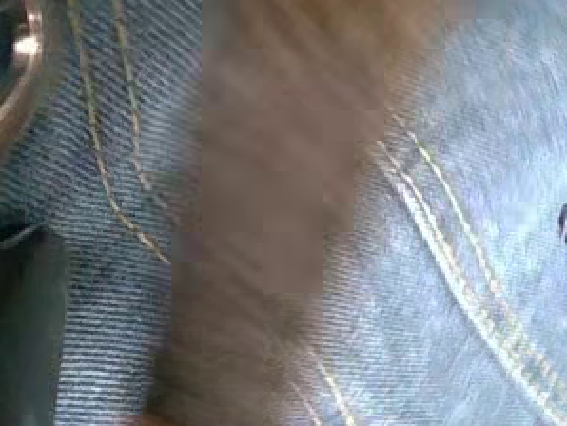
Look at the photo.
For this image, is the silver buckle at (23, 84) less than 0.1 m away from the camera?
yep
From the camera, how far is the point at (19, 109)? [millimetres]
83 mm
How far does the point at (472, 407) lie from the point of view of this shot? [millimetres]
151 mm
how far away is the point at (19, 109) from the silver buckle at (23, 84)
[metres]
0.003 m
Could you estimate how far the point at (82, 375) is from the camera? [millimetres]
103 mm
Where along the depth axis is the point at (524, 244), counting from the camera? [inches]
5.7 in
